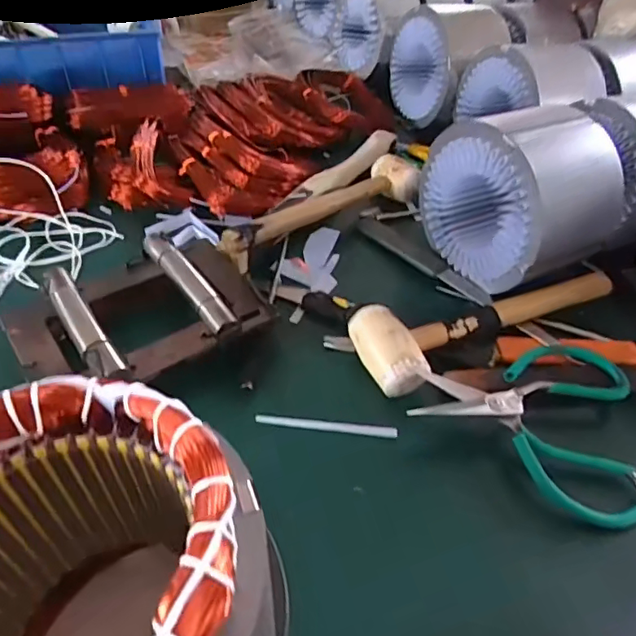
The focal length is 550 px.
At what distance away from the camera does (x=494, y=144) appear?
0.462 m

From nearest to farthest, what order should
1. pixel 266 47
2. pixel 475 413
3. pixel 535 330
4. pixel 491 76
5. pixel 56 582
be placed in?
pixel 56 582
pixel 475 413
pixel 535 330
pixel 491 76
pixel 266 47

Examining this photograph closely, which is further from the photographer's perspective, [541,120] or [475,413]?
[541,120]

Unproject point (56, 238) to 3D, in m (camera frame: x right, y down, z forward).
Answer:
(-0.275, -0.084, 0.578)

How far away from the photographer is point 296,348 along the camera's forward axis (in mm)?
497

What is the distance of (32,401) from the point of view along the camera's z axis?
0.230 m

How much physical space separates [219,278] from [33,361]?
17.3 cm

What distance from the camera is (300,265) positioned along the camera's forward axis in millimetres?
562

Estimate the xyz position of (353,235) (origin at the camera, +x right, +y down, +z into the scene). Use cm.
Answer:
(4.1, -9.5, 63.2)

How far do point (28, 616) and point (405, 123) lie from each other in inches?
30.07

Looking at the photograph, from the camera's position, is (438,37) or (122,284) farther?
(438,37)

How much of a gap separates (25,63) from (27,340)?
0.528 meters

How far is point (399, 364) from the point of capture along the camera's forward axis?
423 millimetres

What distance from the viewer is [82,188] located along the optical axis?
0.622 m

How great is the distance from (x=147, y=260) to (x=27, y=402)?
0.304 meters

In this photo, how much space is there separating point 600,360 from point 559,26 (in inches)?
24.57

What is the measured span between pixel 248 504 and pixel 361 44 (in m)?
0.849

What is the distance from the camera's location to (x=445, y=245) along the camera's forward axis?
0.558 m

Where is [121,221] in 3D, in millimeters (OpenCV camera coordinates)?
(-222, -109, 621)

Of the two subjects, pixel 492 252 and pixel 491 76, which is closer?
pixel 492 252

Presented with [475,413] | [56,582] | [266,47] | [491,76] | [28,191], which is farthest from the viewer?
[266,47]

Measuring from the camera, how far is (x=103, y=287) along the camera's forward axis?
0.493 m

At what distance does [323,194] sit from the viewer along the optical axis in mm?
636
